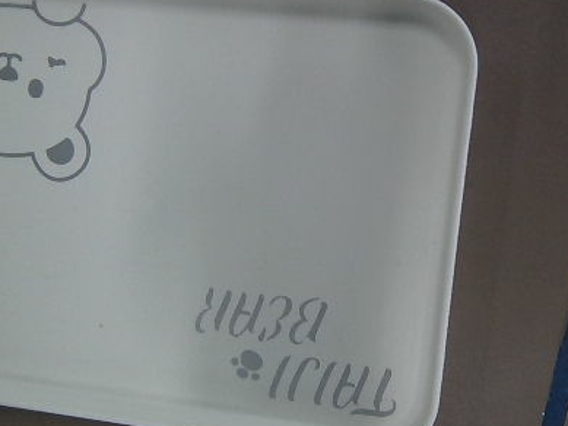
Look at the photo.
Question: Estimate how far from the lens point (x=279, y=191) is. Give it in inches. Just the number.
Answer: 13.1

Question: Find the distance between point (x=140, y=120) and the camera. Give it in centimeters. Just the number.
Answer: 34.3

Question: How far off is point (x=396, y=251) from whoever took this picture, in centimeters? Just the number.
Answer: 32.5

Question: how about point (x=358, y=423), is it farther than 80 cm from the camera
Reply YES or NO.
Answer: NO

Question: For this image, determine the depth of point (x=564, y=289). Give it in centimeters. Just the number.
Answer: 31.3

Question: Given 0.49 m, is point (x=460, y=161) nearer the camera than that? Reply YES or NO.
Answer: YES

